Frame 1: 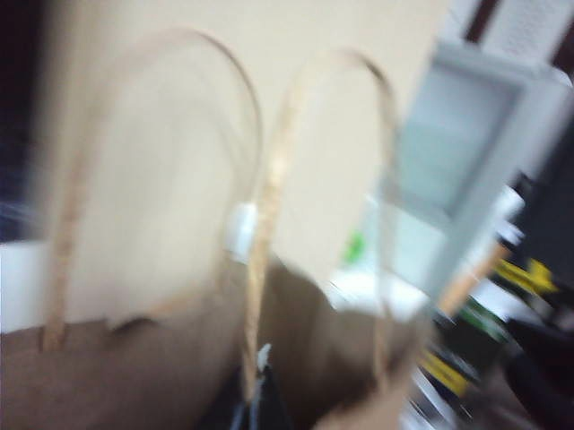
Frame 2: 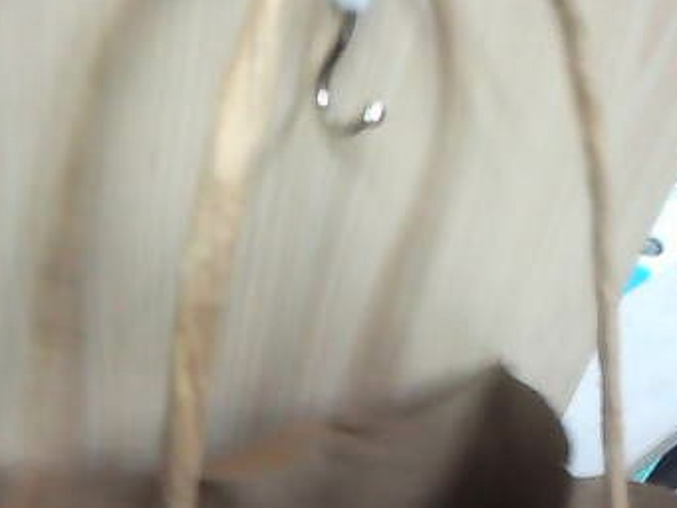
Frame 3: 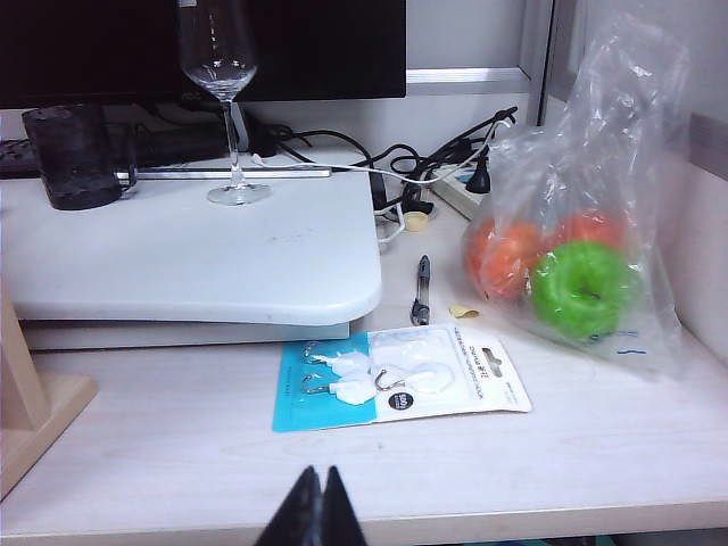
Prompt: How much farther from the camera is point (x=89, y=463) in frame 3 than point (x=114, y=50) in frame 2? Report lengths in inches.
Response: 7.9 in.

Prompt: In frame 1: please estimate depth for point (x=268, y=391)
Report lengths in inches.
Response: 3.3 in.

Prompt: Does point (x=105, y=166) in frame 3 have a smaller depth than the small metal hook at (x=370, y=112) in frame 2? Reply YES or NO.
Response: NO.

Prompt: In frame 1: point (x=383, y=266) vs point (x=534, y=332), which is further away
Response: Point (x=383, y=266).

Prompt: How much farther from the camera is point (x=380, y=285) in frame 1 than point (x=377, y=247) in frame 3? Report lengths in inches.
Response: 11.7 in.

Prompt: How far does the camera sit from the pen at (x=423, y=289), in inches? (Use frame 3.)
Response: 19.8 in.

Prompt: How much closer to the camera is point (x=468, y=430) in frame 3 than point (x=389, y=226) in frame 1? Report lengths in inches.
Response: 18.6 in.

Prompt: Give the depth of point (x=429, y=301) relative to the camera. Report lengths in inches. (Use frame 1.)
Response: 31.4 in.

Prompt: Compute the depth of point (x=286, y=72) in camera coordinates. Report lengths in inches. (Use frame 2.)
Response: 5.7 in.

